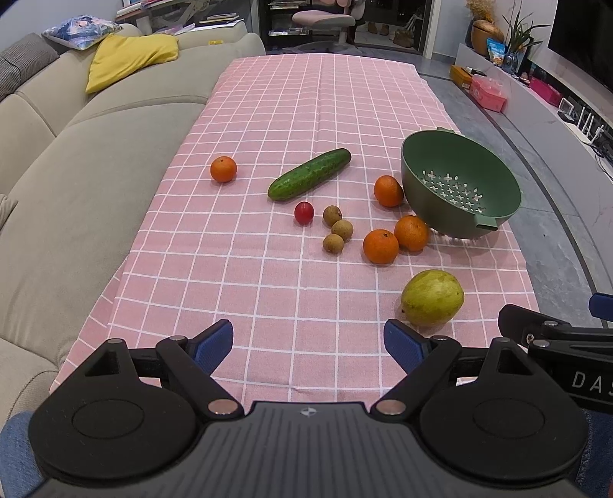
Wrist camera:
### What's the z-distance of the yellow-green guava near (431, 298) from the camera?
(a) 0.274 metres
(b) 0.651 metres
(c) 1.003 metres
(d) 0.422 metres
a

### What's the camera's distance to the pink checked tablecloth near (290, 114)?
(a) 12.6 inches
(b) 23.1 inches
b

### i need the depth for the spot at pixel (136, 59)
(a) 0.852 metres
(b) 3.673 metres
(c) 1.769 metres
a

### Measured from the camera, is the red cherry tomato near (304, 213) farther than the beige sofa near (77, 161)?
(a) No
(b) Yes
a

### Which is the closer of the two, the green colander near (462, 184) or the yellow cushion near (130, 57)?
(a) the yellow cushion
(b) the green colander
b

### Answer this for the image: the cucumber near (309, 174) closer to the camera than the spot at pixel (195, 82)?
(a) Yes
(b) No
a

